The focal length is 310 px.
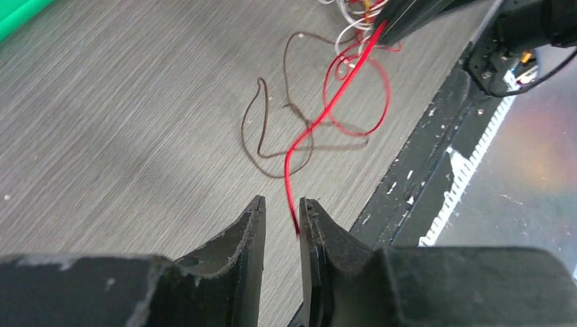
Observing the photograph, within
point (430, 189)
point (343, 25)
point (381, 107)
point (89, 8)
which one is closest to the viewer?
point (89, 8)

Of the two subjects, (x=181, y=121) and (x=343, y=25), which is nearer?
(x=181, y=121)

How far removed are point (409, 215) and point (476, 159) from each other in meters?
0.151

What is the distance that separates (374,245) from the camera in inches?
3.36

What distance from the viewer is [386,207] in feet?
1.286

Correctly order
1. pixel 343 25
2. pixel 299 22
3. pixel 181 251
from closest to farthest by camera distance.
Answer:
pixel 181 251
pixel 299 22
pixel 343 25

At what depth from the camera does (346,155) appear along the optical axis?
36.8cm

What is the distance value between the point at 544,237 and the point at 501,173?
166mm

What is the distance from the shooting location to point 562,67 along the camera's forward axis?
517 millimetres

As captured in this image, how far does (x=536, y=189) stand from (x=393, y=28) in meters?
0.532

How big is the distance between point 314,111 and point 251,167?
9.7cm

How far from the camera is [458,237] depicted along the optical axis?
441 millimetres

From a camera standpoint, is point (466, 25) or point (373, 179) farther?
point (466, 25)

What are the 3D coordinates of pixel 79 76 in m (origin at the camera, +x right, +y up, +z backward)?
(-0.179, 0.075, -0.262)

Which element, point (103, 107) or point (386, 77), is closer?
point (103, 107)

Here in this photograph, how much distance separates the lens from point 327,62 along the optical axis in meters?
0.355

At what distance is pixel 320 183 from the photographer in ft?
1.164

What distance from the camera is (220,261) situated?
80 millimetres

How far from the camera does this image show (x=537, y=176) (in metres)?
0.514

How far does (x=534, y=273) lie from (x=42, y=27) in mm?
339

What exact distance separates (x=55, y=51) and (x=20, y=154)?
90mm

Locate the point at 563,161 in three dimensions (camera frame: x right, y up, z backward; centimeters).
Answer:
(49.9, 0.4, -54.3)

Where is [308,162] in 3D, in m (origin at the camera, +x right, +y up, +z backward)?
(0.023, 0.001, -0.348)
